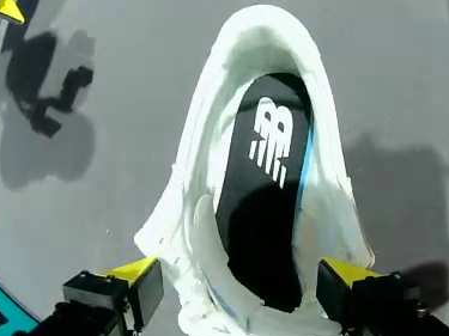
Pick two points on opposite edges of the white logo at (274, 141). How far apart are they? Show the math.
Actual size ≈ 2.1 cm
Endpoints: (260, 139), (290, 145)
Size in pixels = √((290 − 260)² + (145 − 139)²) = 31 px
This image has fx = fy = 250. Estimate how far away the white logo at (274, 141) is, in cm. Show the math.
Distance from the camera = focal length × actual size ÷ size in pixels = 250 × 2.1 ÷ 31 = 16.9 cm
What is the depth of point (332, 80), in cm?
21.3
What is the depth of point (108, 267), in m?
0.22
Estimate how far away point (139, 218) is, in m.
0.22
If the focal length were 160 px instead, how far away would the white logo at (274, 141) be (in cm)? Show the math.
Distance from the camera = focal length × actual size ÷ size in pixels = 160 × 2.1 ÷ 31 = 10.8 cm
